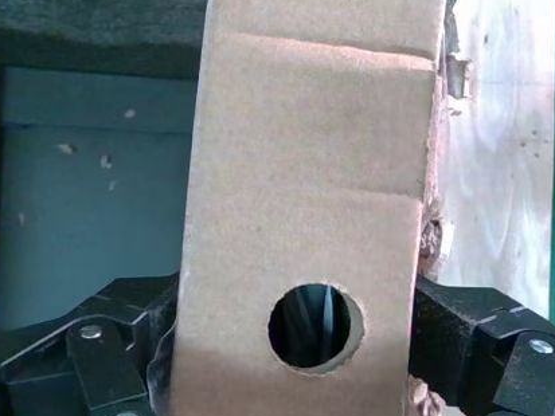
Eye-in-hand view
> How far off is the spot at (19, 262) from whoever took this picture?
Around 405mm
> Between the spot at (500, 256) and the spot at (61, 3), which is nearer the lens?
The spot at (61, 3)
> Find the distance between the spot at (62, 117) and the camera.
Around 402mm
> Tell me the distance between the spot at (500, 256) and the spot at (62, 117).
Around 336mm
